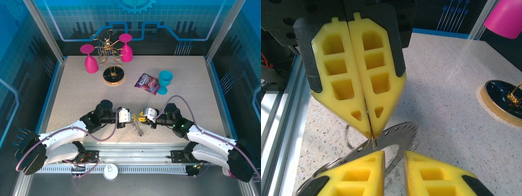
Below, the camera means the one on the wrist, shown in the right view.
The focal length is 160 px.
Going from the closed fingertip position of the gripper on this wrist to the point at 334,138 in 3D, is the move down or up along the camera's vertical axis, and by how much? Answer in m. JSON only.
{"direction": "down", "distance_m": 0.029}

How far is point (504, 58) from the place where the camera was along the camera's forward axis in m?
0.654

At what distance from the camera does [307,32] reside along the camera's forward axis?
80mm

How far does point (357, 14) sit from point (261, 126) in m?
0.270

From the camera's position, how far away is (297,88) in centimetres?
33.0

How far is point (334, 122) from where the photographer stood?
285 mm

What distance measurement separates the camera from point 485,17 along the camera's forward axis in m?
0.715

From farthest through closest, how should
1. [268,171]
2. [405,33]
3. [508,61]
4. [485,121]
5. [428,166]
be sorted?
[508,61]
[485,121]
[268,171]
[405,33]
[428,166]

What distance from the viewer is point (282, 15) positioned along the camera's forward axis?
0.088 meters

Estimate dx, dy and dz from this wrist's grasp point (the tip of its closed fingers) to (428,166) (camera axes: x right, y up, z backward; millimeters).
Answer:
(15, 5, 22)

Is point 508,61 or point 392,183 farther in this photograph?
point 508,61

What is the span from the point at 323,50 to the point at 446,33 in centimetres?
78.4

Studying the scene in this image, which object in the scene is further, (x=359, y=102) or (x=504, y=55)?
(x=504, y=55)

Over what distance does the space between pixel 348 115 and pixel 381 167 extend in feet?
0.101

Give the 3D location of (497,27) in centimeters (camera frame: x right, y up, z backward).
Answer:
(24.5, 16.9, -36.8)

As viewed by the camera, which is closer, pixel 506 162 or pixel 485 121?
pixel 506 162

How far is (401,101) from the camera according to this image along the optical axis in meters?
0.355

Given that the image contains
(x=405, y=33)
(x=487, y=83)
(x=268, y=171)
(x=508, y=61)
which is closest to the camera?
(x=405, y=33)

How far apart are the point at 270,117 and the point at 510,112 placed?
494 millimetres

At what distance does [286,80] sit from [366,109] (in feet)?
1.050

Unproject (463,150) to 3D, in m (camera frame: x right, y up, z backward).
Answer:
(0.133, -0.095, -0.298)

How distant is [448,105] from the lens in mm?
378

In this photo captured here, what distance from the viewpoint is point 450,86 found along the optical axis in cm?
43.3

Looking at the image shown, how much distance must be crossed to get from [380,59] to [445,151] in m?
0.252

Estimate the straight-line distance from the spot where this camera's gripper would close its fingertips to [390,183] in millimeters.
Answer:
164

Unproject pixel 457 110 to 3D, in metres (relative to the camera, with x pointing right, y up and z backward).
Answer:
(0.152, -0.026, -0.371)

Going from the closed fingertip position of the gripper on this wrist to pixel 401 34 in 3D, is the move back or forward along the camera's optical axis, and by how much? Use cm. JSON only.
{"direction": "forward", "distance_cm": 3.9}
